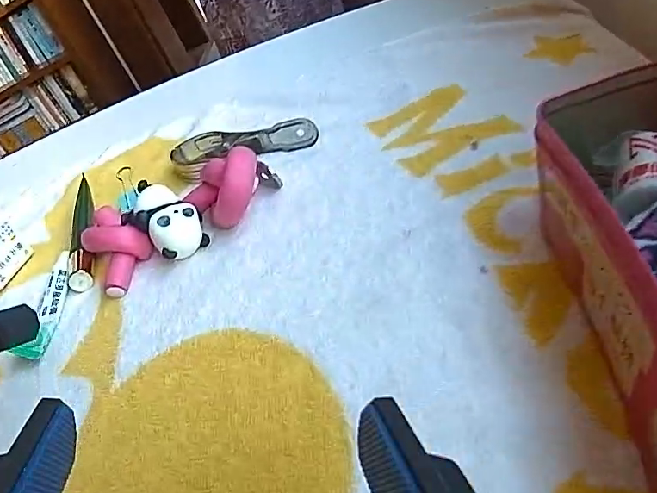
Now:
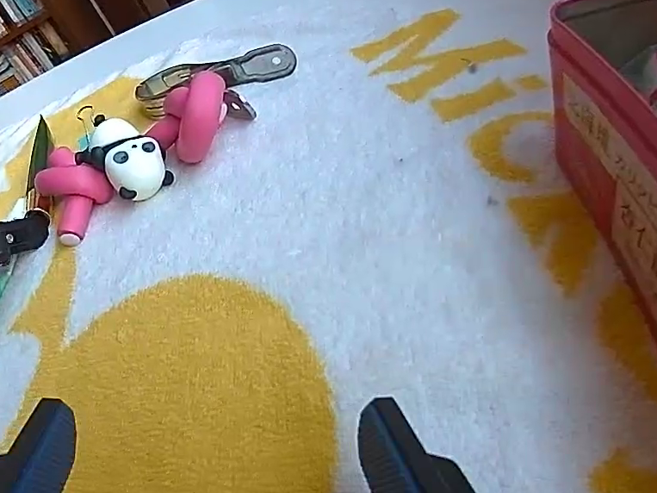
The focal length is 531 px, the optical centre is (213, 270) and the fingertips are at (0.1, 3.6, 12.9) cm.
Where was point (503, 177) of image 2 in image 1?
[495, 247]
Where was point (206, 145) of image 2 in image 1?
[240, 213]
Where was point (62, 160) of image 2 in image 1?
[107, 220]
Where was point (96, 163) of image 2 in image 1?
[140, 224]
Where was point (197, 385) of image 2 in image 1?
[236, 422]
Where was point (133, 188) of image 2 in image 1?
[174, 249]
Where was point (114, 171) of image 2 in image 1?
[158, 233]
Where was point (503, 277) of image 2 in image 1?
[489, 333]
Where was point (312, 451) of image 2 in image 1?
[332, 474]
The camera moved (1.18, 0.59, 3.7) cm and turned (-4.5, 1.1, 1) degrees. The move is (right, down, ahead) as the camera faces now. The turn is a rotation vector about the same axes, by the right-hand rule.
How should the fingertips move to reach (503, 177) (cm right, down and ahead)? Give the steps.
In image 1: (495, 247)
Lens distortion: too large to triangulate
Depth by eye ≈ 17.5 cm
Right of the camera ≈ 10.8 cm
Down from the camera ≈ -3.5 cm
Offset = (right, down, depth) - fingertips = (10.8, -3.5, 17.5) - (0.1, 3.6, 12.9) = (10.7, -7.1, 4.6) cm
Would the fingertips close on that exact spot? no
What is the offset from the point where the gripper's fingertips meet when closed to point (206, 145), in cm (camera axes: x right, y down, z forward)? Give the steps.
In image 1: (240, 213)
Lens distortion: too large to triangulate
Depth by eye ≈ 25.0 cm
Right of the camera = (x - centre x) × depth / focal length = (206 - 213) × 25.0 / 531 = -0.3 cm
Down from the camera = (y - centre y) × depth / focal length = (145 - 270) × 25.0 / 531 = -5.9 cm
Offset = (right, down, depth) - fingertips = (-0.3, -5.9, 25.0) - (0.1, 3.6, 12.9) = (-0.4, -9.5, 12.1) cm
Would the fingertips close on that exact spot? no
